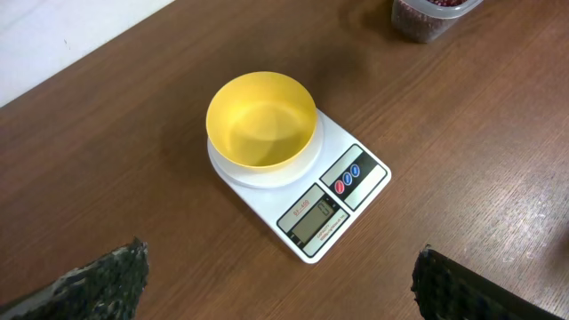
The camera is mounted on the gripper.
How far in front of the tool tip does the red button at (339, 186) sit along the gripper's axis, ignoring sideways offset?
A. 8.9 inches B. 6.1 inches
A
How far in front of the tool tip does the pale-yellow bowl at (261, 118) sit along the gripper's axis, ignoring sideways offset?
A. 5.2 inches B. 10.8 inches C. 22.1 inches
B
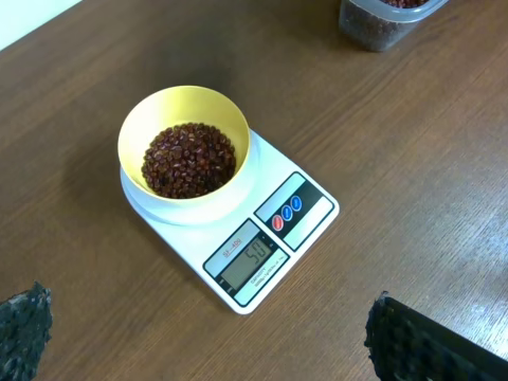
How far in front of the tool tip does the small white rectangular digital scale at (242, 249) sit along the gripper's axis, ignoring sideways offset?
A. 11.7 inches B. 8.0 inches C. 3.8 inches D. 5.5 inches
B
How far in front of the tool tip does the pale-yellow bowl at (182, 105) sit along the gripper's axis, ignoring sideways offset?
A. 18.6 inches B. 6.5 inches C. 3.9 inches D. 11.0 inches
D
